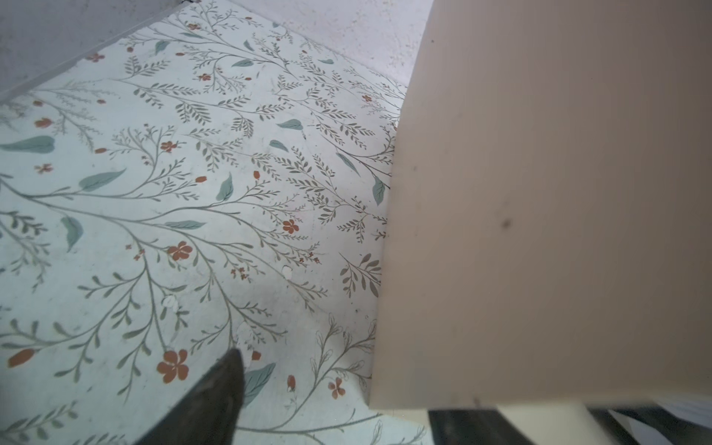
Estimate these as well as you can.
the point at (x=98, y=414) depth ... 5.5 in
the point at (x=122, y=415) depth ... 5.6 in
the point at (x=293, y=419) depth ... 6.4 in
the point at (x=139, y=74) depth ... 10.9 in
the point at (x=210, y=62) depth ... 12.6 in
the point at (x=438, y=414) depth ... 3.0 in
